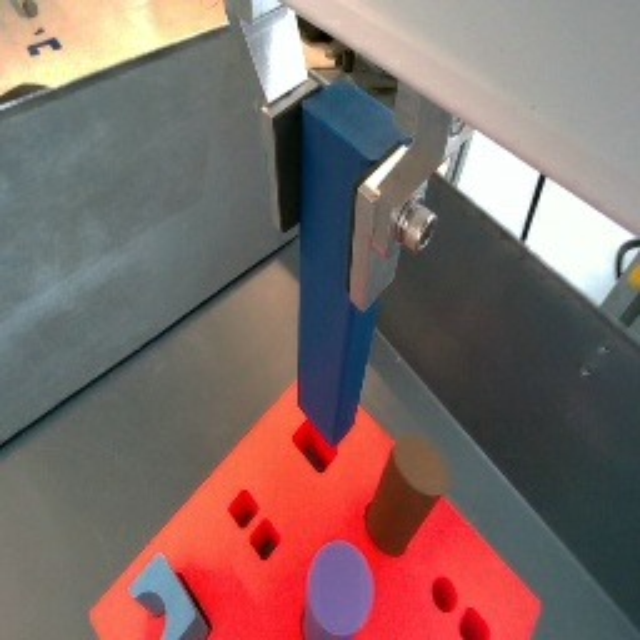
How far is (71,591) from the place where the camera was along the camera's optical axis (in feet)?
1.04

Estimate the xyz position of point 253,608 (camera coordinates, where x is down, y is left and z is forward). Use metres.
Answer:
(0.154, 0.042, 0.276)

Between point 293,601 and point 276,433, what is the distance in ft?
0.33

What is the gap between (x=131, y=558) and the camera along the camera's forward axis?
1.084 ft

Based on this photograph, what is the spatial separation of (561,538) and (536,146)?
0.39 meters

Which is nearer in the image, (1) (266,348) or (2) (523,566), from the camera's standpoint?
(2) (523,566)

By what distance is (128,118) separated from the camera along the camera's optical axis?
1.381 ft

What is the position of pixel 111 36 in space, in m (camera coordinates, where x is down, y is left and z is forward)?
(-1.244, 1.179, 2.258)

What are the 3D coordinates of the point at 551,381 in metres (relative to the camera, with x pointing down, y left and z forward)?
(0.040, -0.204, 0.332)

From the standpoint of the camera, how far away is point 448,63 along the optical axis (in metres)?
0.07

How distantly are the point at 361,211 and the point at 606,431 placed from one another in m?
0.31

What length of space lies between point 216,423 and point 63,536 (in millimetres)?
146

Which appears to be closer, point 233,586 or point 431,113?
point 431,113

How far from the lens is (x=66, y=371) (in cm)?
38.8

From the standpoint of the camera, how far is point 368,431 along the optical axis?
1.128 feet

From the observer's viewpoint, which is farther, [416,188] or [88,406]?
[88,406]

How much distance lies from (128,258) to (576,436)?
0.45m

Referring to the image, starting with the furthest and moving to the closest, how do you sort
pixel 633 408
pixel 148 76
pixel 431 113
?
pixel 148 76 > pixel 633 408 > pixel 431 113

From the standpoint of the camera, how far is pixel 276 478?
0.32m

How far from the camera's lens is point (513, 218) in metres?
0.43

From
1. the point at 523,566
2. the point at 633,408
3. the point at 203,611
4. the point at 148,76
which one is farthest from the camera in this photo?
the point at 148,76

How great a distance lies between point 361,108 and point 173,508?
1.050 feet

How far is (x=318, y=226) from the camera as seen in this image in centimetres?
15.2
